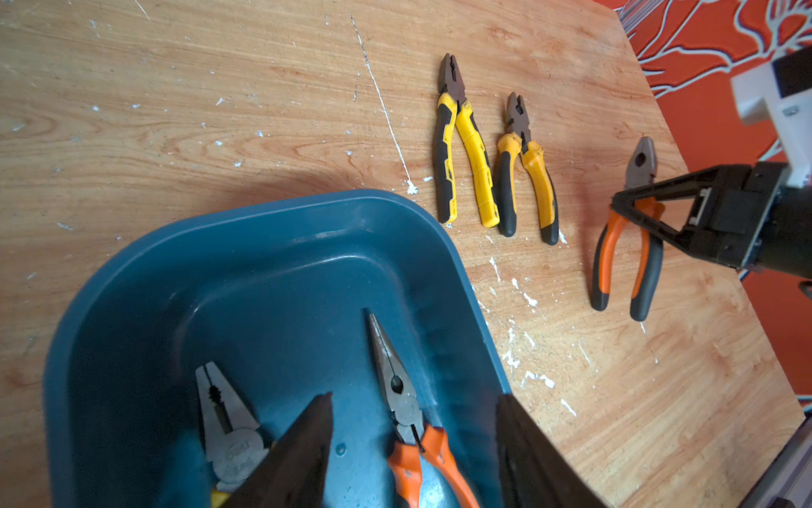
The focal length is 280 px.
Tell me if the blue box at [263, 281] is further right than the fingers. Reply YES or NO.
NO.
